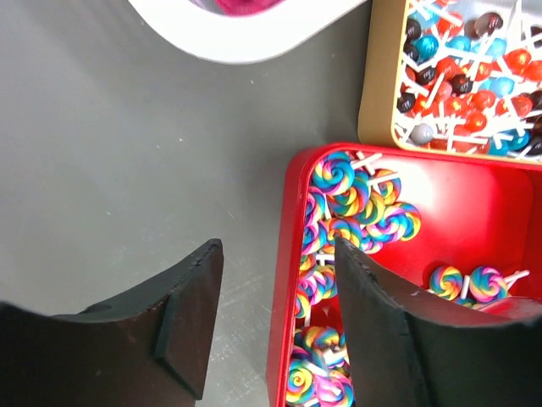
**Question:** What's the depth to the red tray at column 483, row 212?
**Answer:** 236 millimetres

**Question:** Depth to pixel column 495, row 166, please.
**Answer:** 231 millimetres

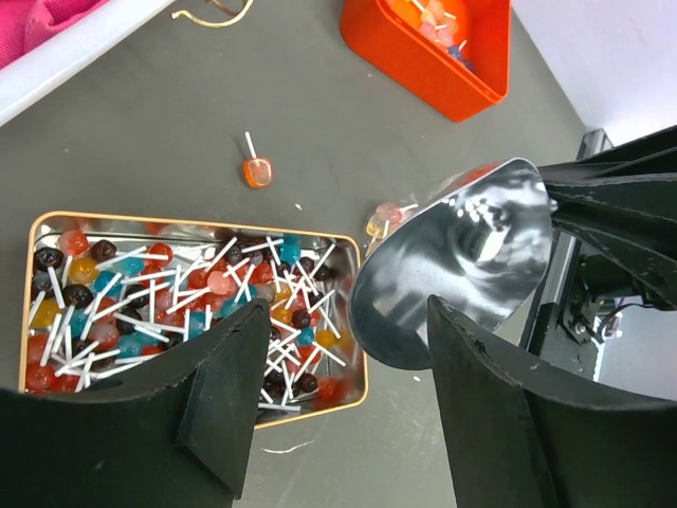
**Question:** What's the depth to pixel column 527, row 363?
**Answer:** 86 millimetres

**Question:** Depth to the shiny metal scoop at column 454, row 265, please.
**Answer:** 170 millimetres

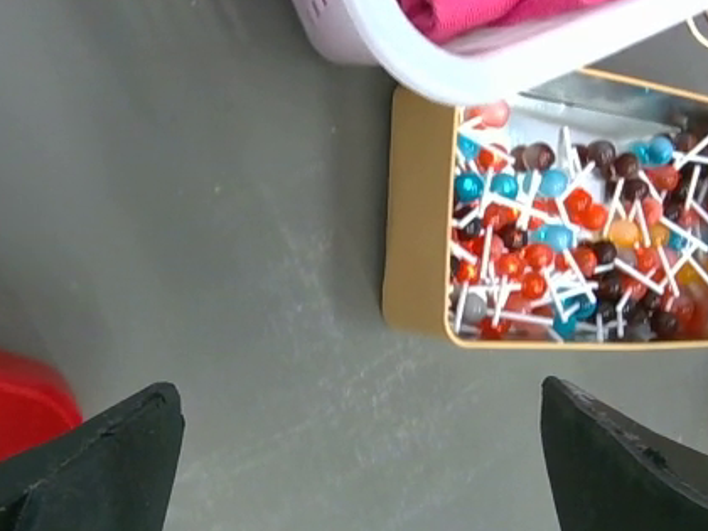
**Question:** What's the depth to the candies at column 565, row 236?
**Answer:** 318 millimetres

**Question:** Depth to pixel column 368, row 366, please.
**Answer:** 291 millimetres

